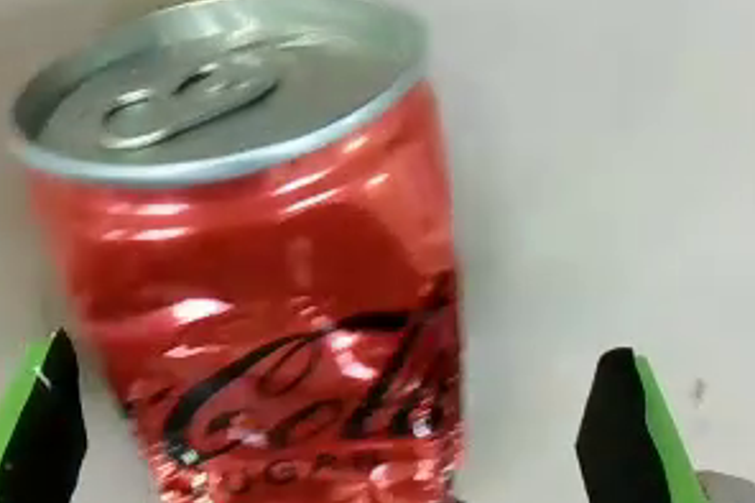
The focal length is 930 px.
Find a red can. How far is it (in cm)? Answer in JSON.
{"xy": [233, 159], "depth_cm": 10.7}
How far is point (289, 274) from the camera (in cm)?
11.5
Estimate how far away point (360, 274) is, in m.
0.117
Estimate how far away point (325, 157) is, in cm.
10.8
